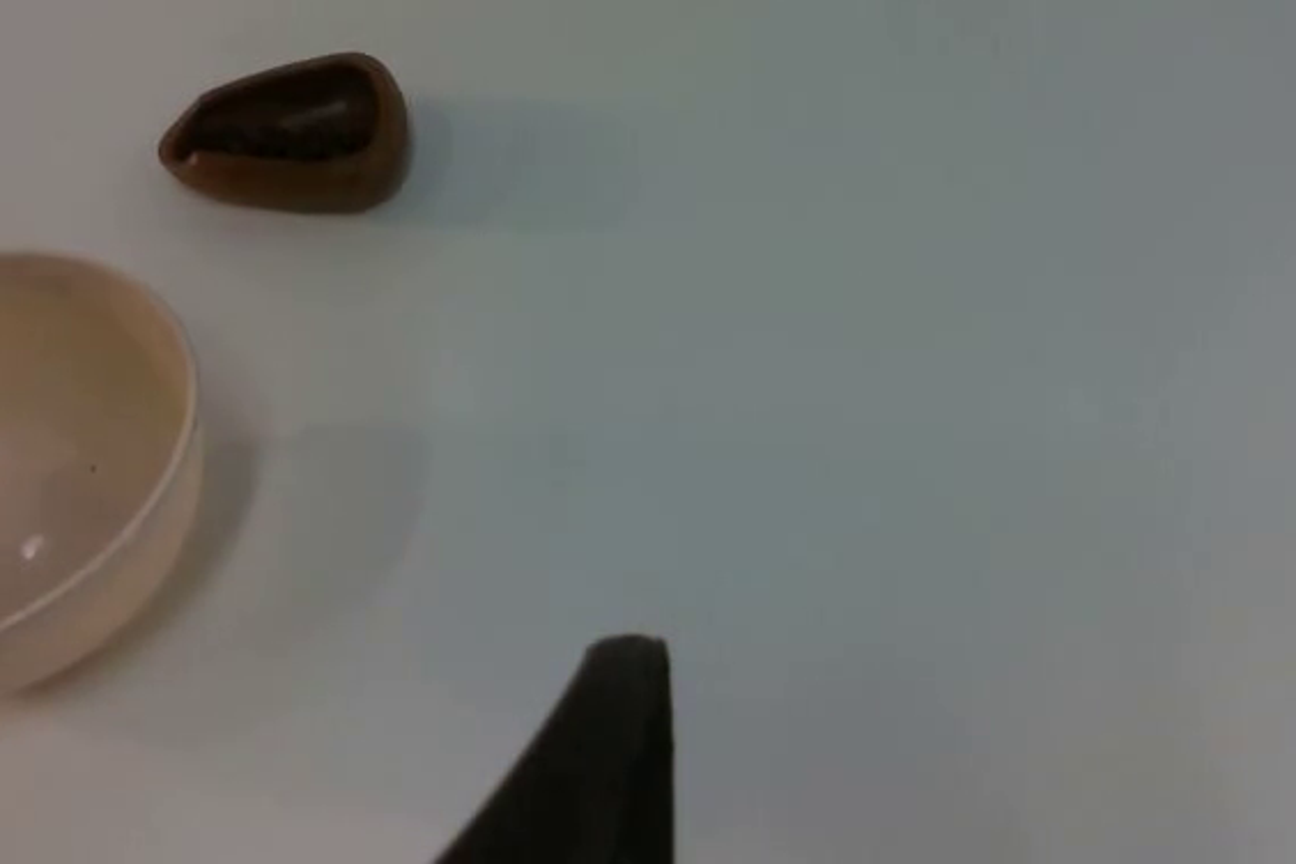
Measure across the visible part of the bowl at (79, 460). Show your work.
Physical span ≈ 11.6 cm
Edge pixels: (101, 265), (101, 649)
Span in pixels = 649 − 265 = 384 px
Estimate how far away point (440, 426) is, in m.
0.480
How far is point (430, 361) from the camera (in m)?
0.499
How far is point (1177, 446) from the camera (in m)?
0.464
